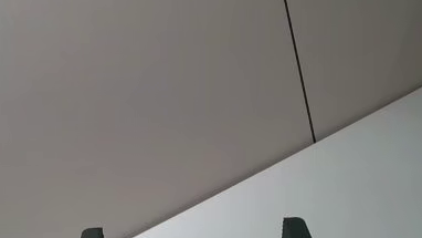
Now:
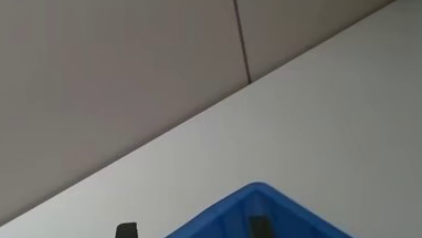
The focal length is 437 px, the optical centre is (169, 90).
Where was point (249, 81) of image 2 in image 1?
[313, 140]
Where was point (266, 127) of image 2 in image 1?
[329, 190]
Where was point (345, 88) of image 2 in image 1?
[417, 151]
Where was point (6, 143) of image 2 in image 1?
[71, 192]
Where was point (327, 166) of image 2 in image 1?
[392, 237]
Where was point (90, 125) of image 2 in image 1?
[150, 179]
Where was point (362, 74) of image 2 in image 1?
out of view
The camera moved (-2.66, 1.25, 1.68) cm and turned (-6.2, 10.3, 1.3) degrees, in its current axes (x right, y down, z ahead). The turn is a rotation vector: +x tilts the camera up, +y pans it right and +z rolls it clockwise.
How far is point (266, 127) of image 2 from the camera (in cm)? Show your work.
In image 1: (329, 190)
Lens distortion: small
With the camera's turn undone = (329, 190) rotated by (6.2, -10.3, -1.3) degrees = (244, 135)
Disparity in x = 244 − 266 = -22 px
Pixels from centre = 244 − 169 = 75 px
Depth = (focal length × move right − pixels from centre × move ahead) ÷ disparity = (437 × (-2.66) − 75 × 1.68) ÷ (-22) = (-1162.42 − 126) ÷ (-22) = -1288.42 ÷ (-22) = 58.6 cm
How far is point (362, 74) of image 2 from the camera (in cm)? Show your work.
In image 1: out of view, so can't triangulate
Depth by eye ≈ 65.2 cm
